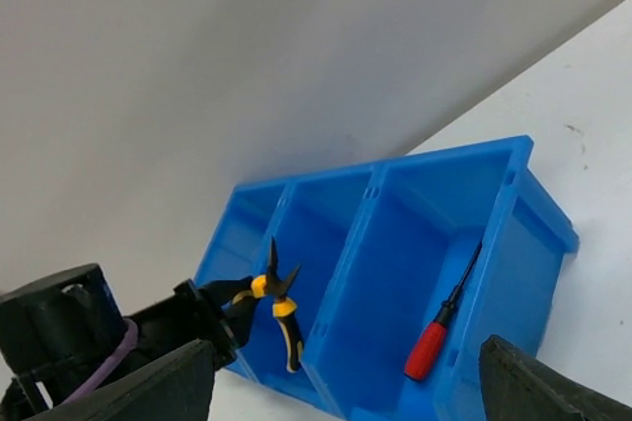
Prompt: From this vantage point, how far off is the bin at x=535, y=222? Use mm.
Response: 381 mm

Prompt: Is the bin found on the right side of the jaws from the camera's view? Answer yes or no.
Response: yes

